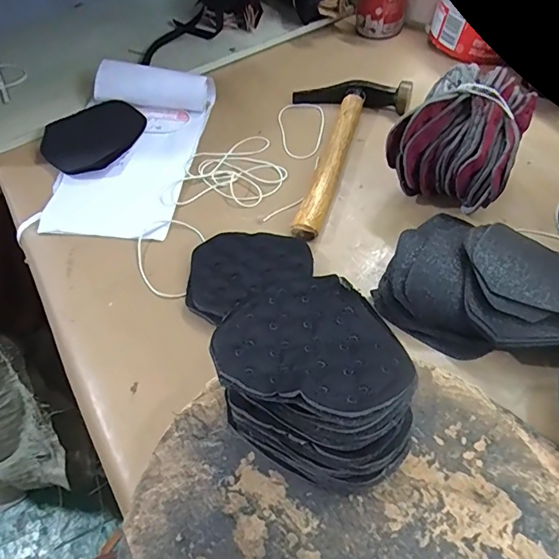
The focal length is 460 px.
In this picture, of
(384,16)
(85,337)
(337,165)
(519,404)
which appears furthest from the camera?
(384,16)

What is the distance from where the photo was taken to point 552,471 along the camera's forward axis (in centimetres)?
29.0

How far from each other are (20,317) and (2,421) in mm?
240

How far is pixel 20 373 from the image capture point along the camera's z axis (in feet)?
2.350

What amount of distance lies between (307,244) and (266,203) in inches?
2.78

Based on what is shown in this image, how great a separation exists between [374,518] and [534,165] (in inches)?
14.82

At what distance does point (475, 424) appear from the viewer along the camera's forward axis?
12.21 inches

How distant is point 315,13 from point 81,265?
0.436 meters

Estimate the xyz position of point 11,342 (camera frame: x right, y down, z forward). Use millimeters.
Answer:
(-430, 102, 746)

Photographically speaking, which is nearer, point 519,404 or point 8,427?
point 519,404

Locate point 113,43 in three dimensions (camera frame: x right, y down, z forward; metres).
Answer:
(-0.267, -0.379, 0.745)

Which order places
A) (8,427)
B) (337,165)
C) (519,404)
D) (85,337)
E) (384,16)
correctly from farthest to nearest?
1. (8,427)
2. (384,16)
3. (337,165)
4. (85,337)
5. (519,404)

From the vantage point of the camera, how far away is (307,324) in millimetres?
267

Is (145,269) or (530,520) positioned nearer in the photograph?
(530,520)

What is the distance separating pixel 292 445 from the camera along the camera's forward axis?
0.267 metres

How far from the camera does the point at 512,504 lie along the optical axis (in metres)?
0.281

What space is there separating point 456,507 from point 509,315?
0.134 m

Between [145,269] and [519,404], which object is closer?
[519,404]

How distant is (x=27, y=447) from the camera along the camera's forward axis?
28.28 inches

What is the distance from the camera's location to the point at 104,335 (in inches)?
15.19

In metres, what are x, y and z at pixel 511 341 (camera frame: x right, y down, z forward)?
(0.164, 0.044, 0.329)

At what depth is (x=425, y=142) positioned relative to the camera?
397mm

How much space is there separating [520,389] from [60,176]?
0.460 meters
